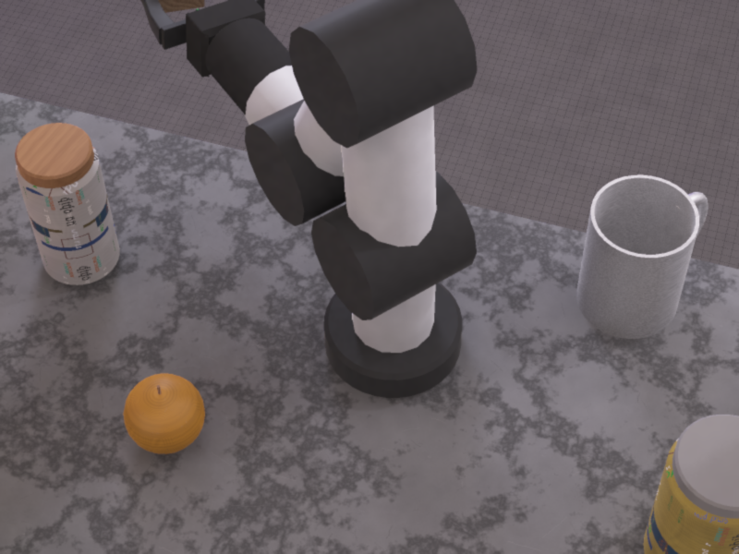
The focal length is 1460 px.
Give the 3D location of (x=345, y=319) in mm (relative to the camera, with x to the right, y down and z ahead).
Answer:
(-21, 37, 1242)

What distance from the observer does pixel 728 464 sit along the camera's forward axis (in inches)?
40.51

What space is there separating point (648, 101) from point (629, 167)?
175mm

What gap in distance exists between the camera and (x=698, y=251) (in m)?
2.510

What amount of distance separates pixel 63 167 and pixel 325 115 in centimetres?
28.6

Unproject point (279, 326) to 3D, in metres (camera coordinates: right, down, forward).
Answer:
(-0.079, 0.044, 1.282)

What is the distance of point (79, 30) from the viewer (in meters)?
2.865

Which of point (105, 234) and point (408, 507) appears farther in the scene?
point (105, 234)

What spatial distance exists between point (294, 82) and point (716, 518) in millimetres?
474

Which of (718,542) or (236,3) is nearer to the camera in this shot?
(718,542)

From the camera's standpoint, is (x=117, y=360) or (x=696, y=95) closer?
(x=117, y=360)

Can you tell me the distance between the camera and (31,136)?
122.3 centimetres

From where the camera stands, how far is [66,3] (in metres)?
2.915

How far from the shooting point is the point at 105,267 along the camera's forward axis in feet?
4.277

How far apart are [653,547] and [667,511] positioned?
62 millimetres

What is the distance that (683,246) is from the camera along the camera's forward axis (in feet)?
3.891

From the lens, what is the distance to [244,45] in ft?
3.979
